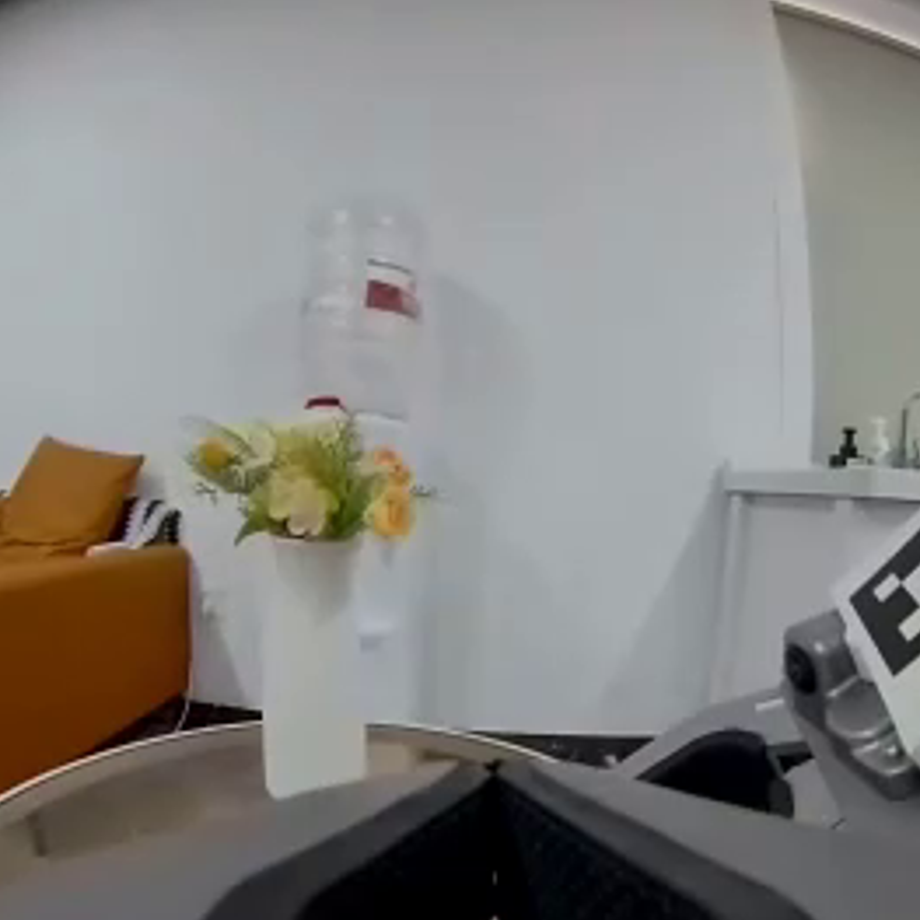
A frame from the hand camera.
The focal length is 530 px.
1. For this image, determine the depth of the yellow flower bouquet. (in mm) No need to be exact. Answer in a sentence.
The yellow flower bouquet lies at roughly 407 mm from the camera.
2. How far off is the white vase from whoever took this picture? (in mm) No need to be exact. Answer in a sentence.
Looking through the camera, the white vase is about 420 mm away.
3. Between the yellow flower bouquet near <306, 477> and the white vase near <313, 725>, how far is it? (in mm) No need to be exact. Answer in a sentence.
The straight-line distance between the white vase near <313, 725> and the yellow flower bouquet near <306, 477> is 214 mm.
